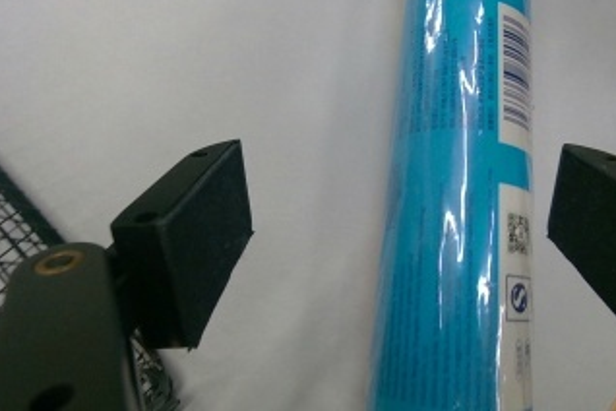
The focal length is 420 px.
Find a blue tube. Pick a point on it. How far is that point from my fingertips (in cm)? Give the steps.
Where the fingertips would meet: pixel (390, 160), depth ≈ 10.8 cm
Blue tube: pixel (460, 187), depth ≈ 15.0 cm
Ahead = object depth - fingertip depth = 15.0 - 10.8 = 4.2 cm
Right of the fingertips ≈ 2.7 cm
Down from the fingertips ≈ 0.8 cm
Total distance = √(ahead² + right² + down²) = √(4.2² + 2.7² + 0.8²) = 5.1 cm
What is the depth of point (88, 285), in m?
0.062
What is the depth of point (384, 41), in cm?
22.6
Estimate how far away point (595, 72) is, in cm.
22.8
